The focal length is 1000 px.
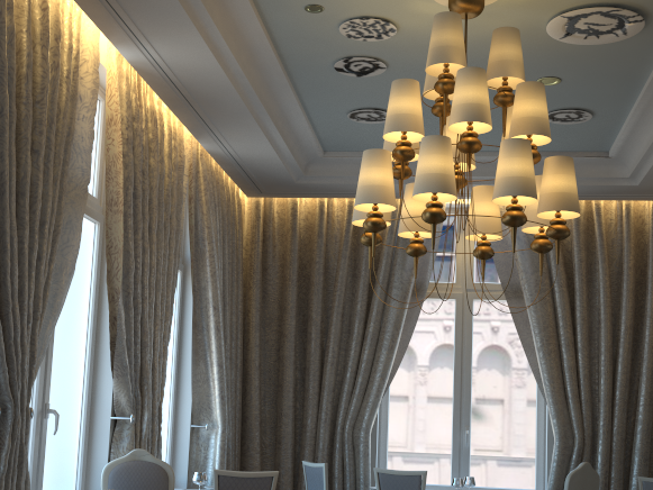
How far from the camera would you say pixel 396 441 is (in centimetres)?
1764

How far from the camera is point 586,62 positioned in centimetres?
782

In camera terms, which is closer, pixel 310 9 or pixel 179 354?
pixel 310 9

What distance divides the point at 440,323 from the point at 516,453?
2647 millimetres

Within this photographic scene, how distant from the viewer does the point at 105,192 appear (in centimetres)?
810

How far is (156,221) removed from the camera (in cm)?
818

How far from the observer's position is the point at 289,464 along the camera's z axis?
1090cm

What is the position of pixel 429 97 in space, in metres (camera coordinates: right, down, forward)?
(0.70, -1.00, 6.83)

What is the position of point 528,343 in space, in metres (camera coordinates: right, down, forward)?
(2.24, 1.09, 11.06)

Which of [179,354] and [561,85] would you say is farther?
[179,354]

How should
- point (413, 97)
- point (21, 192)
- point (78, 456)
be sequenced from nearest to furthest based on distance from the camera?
point (21, 192) → point (413, 97) → point (78, 456)

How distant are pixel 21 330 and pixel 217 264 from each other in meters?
4.28

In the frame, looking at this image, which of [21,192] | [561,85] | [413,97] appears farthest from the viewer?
[561,85]

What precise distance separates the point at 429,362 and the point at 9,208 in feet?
42.6

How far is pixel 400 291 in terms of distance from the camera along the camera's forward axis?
1112cm

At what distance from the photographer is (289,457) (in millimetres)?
10913

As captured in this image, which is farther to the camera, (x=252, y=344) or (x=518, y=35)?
(x=252, y=344)

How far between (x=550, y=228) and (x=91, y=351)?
3752 mm

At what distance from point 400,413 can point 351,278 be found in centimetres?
688

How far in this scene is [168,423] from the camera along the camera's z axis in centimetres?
1000

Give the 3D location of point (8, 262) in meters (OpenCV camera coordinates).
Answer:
(-1.76, 0.10, 5.48)

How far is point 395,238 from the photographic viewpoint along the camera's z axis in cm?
1134

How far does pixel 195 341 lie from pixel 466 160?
444 cm
